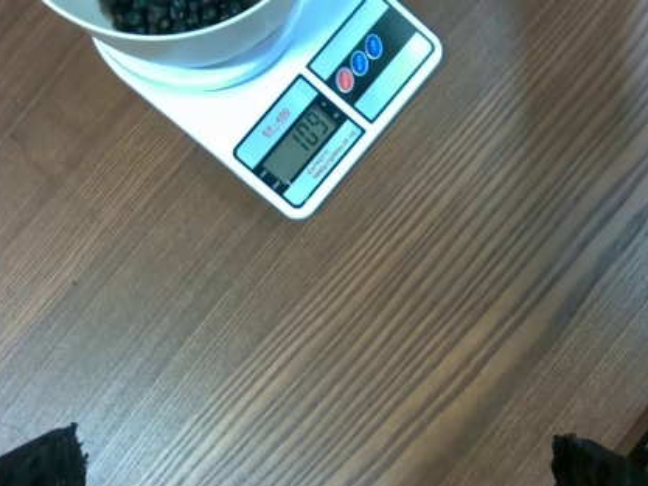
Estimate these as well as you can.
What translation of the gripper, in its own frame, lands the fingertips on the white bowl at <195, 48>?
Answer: Left by 6.8 centimetres, up by 6.6 centimetres and forward by 20.9 centimetres
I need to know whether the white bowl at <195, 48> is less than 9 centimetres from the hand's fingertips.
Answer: No
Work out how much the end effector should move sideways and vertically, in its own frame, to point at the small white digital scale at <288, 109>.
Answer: Left by 2.6 centimetres and up by 3.0 centimetres
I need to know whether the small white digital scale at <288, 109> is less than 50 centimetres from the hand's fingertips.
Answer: Yes
